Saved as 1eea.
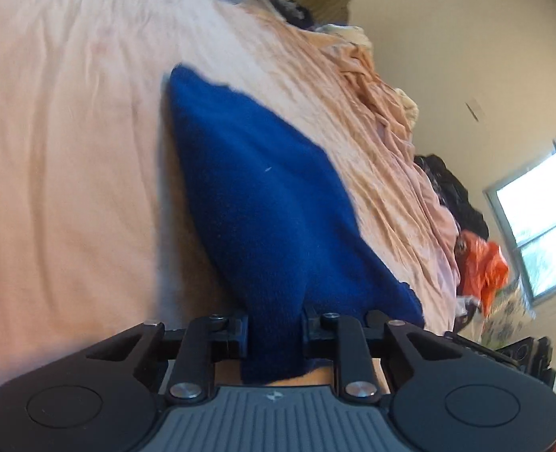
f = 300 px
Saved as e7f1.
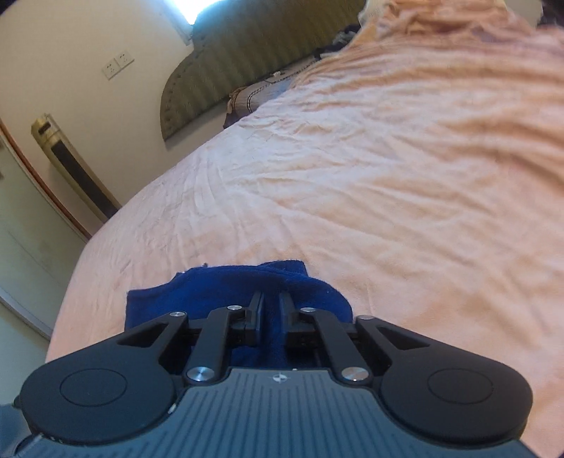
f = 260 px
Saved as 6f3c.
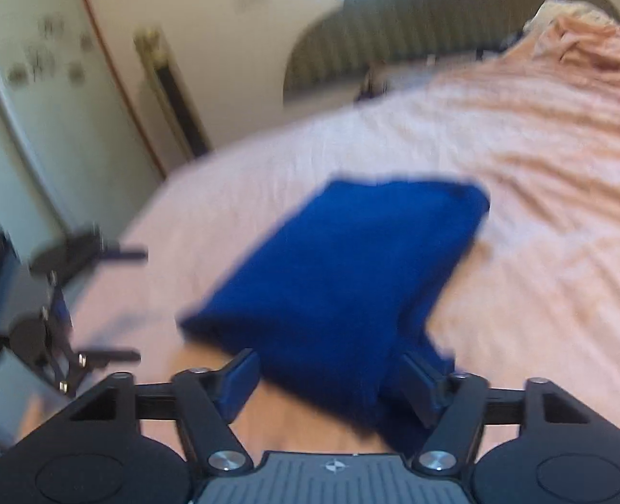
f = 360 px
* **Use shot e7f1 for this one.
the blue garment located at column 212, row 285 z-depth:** 17.1 cm
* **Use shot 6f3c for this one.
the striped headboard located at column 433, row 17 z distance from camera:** 135.5 cm
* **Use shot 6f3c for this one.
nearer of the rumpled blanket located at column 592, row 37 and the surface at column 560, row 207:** the surface at column 560, row 207
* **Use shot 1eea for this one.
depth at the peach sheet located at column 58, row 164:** 13.7 cm
